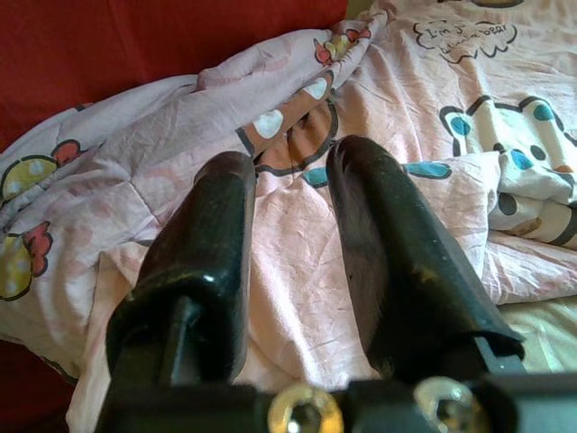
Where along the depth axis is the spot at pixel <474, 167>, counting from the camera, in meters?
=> Depth: 0.336 m.
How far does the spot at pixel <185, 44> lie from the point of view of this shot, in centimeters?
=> 45.8 cm or so.
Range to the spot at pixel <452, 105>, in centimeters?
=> It's about 48.3 cm away.
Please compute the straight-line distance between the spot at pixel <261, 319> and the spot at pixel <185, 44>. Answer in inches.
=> 14.2 in
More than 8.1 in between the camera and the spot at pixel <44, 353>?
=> Yes
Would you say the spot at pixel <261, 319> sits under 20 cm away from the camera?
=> No
